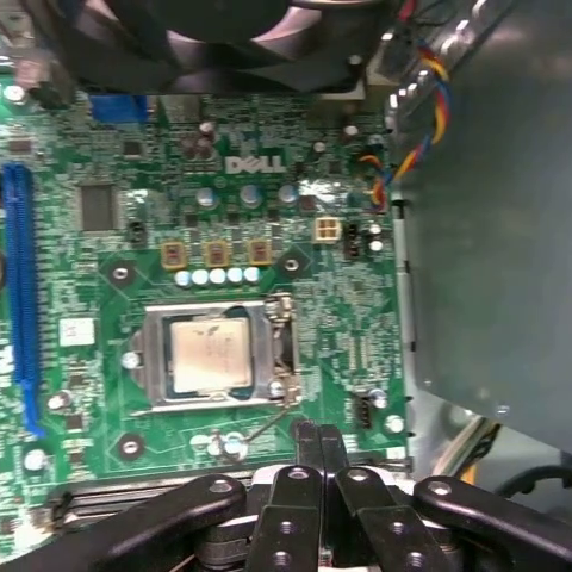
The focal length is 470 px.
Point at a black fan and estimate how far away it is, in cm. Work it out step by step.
Position in the image: (241, 36)
Endpoints: (49, 47), (375, 47)
Size in the image = 375 - 49 = 326 px
True size: about 9.3 cm
Distance from the camera = focal length * true size / size in the image = 470 * 9.3 / 326 = 13.4 cm
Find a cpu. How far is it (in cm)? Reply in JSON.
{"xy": [210, 355], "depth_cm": 20.5}
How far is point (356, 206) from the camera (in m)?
0.221
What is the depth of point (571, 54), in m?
0.116
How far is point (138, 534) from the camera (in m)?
0.087
